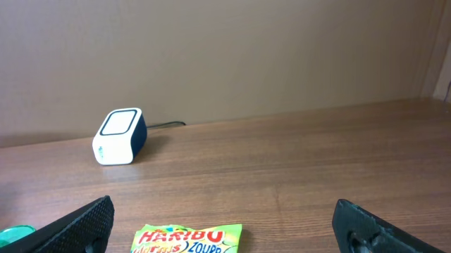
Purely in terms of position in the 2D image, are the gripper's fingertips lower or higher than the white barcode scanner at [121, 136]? Lower
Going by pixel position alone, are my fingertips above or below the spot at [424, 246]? Above
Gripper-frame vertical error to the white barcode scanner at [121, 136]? Down: 0.150 m
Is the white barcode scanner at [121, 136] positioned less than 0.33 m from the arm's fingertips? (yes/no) No
